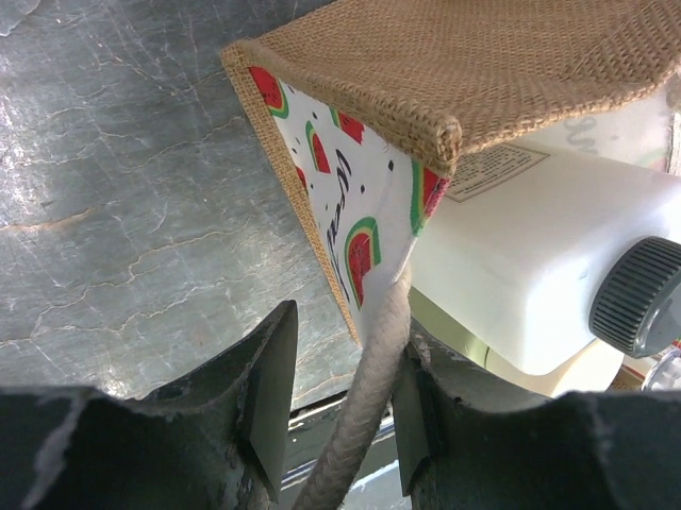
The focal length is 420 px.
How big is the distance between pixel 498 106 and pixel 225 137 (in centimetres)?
15.4

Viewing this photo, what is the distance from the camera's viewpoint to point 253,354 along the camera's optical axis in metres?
0.094

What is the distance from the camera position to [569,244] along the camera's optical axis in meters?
0.115

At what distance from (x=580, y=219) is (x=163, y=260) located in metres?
0.196

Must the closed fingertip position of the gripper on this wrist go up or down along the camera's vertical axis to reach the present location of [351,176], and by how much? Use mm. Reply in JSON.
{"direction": "up", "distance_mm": 43}

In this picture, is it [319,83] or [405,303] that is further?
[319,83]

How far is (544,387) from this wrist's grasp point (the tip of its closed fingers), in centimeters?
8.7

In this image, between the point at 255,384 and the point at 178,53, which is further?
the point at 178,53

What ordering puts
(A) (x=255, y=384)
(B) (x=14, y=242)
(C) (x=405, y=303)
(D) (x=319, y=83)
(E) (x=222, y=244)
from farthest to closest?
1. (E) (x=222, y=244)
2. (B) (x=14, y=242)
3. (D) (x=319, y=83)
4. (C) (x=405, y=303)
5. (A) (x=255, y=384)

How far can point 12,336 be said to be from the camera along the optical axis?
0.660ft

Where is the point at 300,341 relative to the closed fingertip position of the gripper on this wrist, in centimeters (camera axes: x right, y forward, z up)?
(-3.0, 14.4, -4.3)

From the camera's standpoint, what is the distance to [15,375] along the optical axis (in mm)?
210

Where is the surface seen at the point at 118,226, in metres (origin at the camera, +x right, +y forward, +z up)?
(-0.113, 0.204, 0.014)

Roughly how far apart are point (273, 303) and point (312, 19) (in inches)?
6.46

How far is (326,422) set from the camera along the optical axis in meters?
0.343

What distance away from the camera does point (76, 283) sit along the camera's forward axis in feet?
0.674

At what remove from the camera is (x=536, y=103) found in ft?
0.315

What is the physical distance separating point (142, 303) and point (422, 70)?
187 millimetres

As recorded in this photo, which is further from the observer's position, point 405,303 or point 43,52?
point 43,52

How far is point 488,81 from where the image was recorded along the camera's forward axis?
111 millimetres

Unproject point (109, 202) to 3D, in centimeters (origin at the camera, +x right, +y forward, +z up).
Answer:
(-11.4, 19.8, 2.5)

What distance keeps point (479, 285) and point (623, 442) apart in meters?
0.101

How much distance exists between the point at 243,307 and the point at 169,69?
13.8 cm

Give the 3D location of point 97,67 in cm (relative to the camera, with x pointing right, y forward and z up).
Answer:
(-10.6, 17.4, 7.9)

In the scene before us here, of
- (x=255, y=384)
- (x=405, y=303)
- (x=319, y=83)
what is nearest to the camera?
(x=255, y=384)

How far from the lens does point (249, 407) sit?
0.236 ft

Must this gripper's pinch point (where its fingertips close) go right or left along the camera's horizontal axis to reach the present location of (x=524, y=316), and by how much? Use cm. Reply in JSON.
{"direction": "right", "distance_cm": 5.3}
